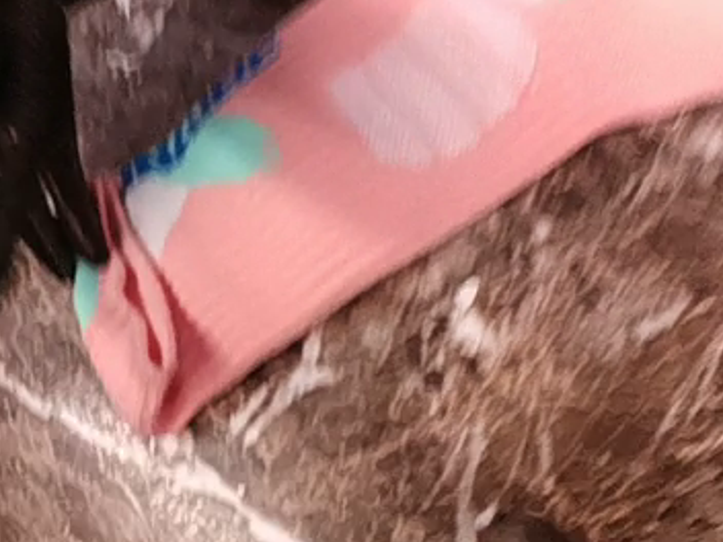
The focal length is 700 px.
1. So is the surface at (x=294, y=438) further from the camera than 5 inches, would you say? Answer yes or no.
Yes
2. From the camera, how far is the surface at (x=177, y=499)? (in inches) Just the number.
7.1
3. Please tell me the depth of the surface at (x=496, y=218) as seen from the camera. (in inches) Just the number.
7.1
